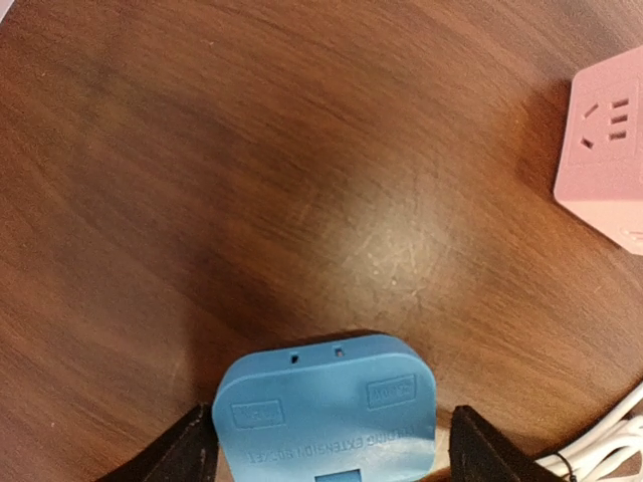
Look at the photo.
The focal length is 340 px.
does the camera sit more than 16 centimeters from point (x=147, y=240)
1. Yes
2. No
2
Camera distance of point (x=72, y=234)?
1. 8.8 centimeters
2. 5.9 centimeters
1
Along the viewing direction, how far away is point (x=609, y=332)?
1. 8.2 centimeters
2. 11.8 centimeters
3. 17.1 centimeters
2
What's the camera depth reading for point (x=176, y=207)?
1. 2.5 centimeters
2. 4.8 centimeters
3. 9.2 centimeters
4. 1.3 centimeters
3
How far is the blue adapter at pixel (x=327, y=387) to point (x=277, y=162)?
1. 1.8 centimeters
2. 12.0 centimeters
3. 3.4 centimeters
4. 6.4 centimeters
4
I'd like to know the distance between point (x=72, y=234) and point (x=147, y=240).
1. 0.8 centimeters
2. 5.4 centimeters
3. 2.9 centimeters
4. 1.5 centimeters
3
